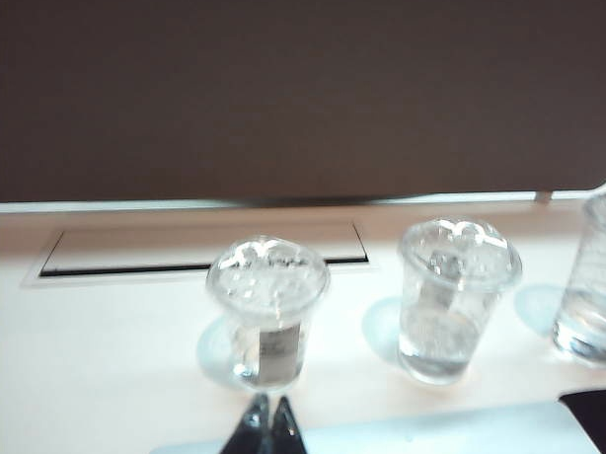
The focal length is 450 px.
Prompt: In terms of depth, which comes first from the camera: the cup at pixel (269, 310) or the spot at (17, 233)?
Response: the cup at pixel (269, 310)

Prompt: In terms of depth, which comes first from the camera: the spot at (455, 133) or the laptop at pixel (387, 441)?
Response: the laptop at pixel (387, 441)

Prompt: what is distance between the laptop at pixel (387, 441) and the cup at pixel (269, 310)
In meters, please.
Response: about 0.131 meters

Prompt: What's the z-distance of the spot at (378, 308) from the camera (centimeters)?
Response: about 48.5 centimeters

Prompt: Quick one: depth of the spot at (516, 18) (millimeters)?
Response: about 538 millimeters

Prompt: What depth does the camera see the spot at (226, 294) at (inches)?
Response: about 13.2 inches

